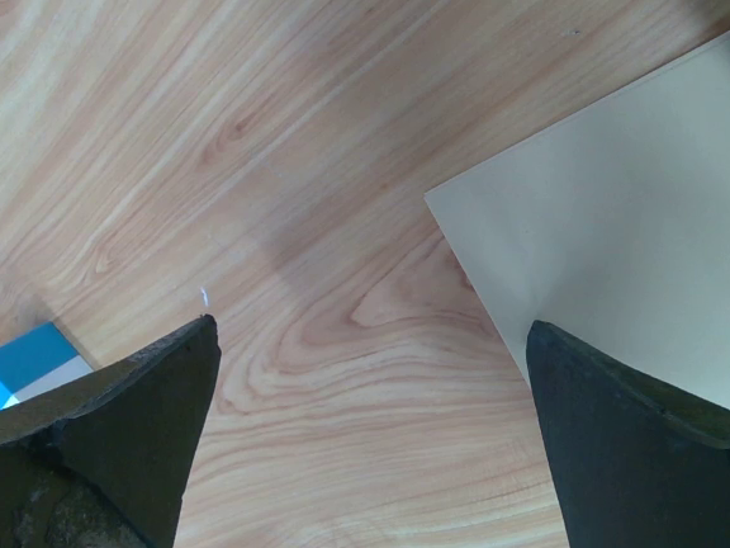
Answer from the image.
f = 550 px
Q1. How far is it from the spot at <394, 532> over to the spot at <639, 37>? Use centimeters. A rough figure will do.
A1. 18 centimeters or so.

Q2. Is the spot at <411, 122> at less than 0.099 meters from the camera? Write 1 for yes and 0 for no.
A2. 0

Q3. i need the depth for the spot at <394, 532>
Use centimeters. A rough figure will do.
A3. Roughly 20 centimeters from the viewpoint.

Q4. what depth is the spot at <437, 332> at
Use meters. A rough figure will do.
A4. Estimated at 0.16 meters.

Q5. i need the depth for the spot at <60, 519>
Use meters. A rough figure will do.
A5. I'd estimate 0.08 meters.

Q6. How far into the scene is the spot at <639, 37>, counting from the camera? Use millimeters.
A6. Depth: 116 millimeters.

